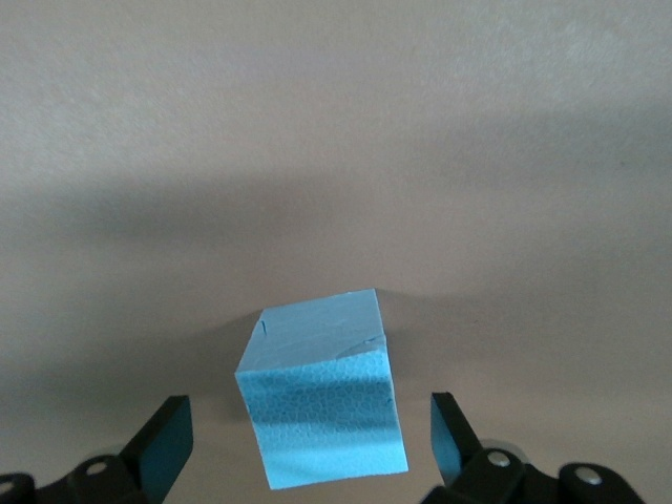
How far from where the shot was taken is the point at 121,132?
0.609 feet

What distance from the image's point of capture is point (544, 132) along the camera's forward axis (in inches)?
7.15

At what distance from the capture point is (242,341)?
0.216 meters

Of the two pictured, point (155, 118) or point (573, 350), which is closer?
point (155, 118)

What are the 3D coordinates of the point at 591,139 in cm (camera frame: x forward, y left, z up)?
(18.2, -11.4, 5.2)

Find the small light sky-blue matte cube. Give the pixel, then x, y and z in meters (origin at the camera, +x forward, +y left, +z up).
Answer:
(323, 403), at (0.155, 0.006, -0.057)

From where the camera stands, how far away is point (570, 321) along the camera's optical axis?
208 mm

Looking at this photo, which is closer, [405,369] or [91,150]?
[91,150]

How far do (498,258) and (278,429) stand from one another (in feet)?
0.421

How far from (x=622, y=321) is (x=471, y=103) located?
0.449 feet

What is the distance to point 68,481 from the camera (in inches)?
3.90

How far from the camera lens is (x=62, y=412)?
231 mm

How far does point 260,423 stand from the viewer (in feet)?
0.518

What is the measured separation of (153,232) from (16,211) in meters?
0.068

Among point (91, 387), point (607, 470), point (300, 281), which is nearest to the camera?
point (607, 470)

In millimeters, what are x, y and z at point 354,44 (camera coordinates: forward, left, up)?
(173, -7, 89)

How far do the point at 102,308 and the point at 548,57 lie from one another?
0.805 feet

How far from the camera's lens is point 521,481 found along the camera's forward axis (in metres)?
0.097
